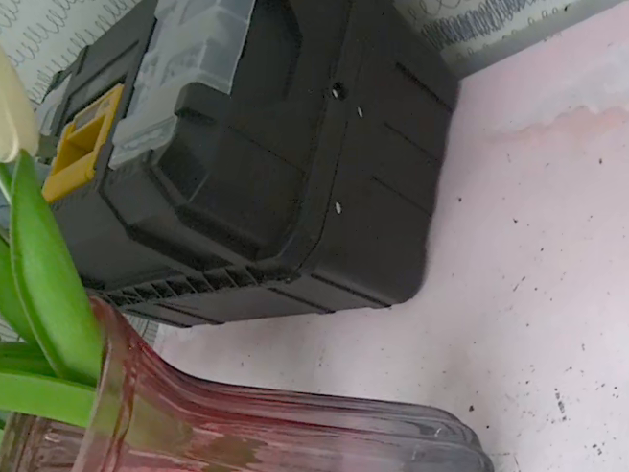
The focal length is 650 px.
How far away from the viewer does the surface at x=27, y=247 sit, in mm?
260 millimetres
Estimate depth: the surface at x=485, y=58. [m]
0.532 metres
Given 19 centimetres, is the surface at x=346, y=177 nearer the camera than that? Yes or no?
no
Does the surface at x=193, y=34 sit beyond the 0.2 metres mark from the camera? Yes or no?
yes
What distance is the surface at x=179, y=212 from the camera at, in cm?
40.6 centimetres
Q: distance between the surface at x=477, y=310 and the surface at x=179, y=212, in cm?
18.3 centimetres
